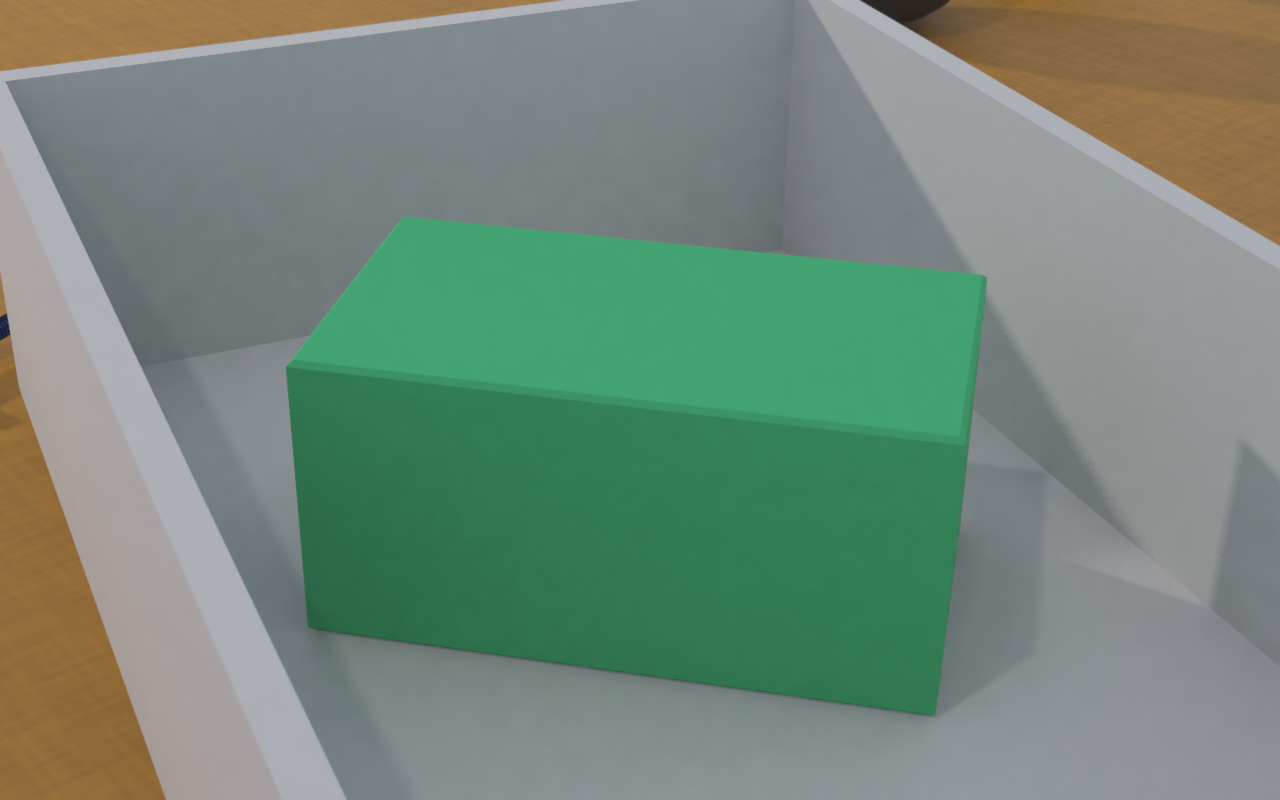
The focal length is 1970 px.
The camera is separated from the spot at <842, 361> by 34 cm.
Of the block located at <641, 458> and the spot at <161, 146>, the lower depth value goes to the block located at <641, 458>.
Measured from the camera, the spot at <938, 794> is 33 cm away.
